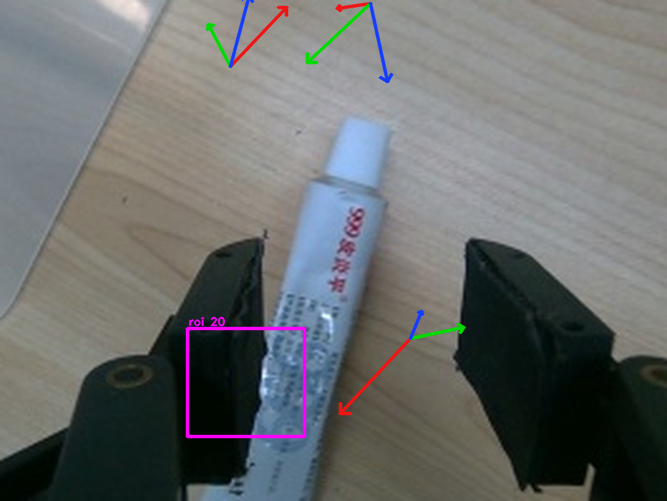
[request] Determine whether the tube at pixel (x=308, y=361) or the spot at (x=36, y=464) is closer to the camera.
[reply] The spot at (x=36, y=464).
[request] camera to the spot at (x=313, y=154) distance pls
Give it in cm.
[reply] 15.6 cm.
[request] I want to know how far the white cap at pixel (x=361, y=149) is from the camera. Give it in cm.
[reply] 14.4 cm.
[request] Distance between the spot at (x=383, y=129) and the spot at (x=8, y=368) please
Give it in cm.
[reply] 13.0 cm.
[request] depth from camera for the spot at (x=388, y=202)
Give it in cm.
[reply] 15.6 cm.
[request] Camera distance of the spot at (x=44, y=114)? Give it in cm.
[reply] 15.7 cm.
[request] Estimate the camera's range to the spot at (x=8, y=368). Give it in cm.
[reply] 16.0 cm.
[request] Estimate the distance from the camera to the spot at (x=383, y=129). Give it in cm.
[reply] 14.6 cm.
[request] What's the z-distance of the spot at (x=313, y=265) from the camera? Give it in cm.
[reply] 14.1 cm.
